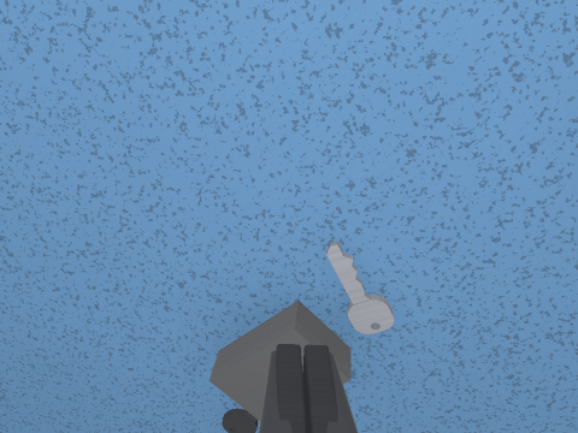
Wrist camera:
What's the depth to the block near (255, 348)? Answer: approx. 20.6 cm
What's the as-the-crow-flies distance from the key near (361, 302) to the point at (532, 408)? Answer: approx. 10.3 cm
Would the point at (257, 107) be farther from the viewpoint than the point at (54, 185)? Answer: no
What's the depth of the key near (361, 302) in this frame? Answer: approx. 20.2 cm
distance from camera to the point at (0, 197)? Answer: approx. 19.9 cm
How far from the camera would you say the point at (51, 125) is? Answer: approx. 17.9 cm
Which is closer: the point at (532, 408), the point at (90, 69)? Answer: the point at (90, 69)
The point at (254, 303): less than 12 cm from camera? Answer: no
